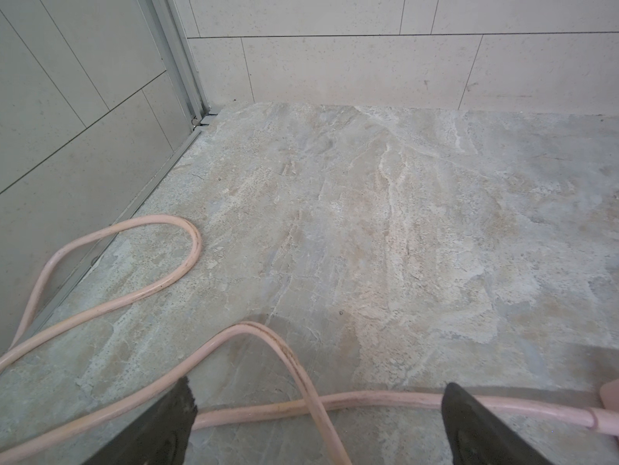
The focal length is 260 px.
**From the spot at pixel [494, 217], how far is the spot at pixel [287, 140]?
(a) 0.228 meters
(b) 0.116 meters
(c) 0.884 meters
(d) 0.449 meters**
a

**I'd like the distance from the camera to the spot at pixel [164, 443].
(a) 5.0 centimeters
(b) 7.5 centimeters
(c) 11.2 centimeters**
b

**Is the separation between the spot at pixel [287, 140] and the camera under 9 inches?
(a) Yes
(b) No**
b

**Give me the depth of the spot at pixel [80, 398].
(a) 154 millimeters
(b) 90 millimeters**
a

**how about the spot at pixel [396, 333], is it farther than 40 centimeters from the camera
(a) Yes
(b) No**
b

